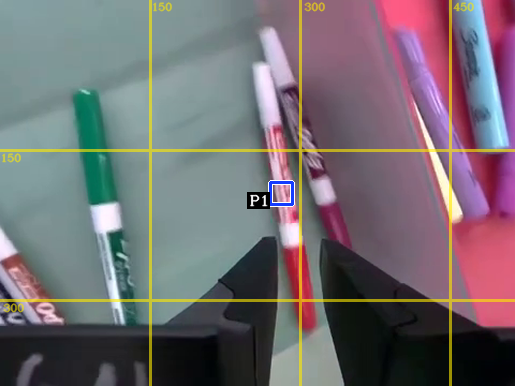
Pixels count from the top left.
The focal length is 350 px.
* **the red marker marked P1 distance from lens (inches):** 6.6
